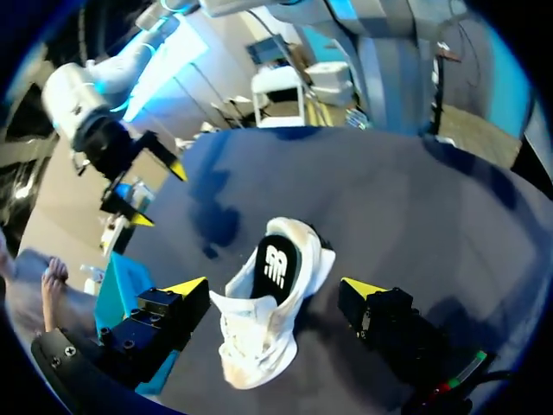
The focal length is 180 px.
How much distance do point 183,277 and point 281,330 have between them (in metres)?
0.329

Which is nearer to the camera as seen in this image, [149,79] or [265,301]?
[265,301]

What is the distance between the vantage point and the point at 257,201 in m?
0.422

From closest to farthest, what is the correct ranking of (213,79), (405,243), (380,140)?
(405,243) < (380,140) < (213,79)

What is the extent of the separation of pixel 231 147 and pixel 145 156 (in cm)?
172.9

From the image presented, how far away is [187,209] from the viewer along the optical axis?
0.546 meters

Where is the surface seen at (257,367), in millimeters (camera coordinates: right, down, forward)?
(-22, 203, 173)

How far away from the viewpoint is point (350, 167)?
1.163 ft

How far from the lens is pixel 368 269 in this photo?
24.7 cm

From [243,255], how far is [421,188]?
377mm

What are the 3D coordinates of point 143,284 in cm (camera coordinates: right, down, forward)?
(-38.7, 21.5, 40.5)

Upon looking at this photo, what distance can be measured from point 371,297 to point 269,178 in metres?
0.400

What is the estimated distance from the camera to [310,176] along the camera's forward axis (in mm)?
389

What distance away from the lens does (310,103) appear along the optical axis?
79.87 inches

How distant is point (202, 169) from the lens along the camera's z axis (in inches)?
25.26

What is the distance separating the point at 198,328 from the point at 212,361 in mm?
85

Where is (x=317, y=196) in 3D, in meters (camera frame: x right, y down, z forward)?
(0.084, -0.030, 0.356)

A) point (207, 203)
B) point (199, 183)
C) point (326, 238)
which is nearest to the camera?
point (326, 238)

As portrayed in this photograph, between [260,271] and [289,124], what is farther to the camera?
[289,124]

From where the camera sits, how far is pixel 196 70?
1442 millimetres

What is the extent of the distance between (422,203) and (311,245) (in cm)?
22.6

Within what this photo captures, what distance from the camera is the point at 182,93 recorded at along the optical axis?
4.958ft

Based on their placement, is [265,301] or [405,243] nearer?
[265,301]
